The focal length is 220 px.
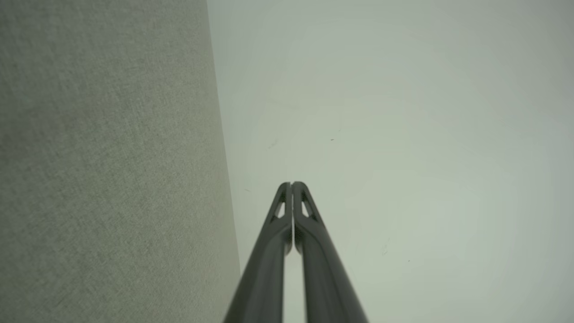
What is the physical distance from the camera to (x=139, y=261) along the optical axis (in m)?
0.169

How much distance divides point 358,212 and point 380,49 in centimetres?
41.9

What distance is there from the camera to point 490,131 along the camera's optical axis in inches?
19.61

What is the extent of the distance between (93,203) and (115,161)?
2.9cm

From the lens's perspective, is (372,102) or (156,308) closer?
(156,308)

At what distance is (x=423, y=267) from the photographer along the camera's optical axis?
0.662m

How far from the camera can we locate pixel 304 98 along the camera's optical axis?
52.3cm

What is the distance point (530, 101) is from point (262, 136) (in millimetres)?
626

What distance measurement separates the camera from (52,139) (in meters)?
0.104

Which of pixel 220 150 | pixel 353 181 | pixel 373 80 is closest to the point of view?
pixel 220 150

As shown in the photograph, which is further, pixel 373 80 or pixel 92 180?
pixel 373 80

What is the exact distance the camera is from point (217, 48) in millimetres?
489

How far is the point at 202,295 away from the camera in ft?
0.958

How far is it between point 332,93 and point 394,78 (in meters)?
0.134

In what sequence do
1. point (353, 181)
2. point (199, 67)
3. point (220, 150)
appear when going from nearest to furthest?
point (199, 67) → point (220, 150) → point (353, 181)

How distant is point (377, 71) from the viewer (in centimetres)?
46.9

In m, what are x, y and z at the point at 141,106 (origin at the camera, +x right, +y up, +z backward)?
(-0.108, 0.036, -0.163)

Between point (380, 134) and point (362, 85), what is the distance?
125 millimetres

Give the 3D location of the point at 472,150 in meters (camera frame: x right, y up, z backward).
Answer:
(0.452, 0.009, -0.519)

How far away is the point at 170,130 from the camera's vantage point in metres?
0.201

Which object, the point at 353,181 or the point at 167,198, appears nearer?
the point at 167,198

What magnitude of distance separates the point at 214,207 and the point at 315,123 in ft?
1.059

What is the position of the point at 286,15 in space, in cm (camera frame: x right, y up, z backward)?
(0.3, 28.9, -45.1)
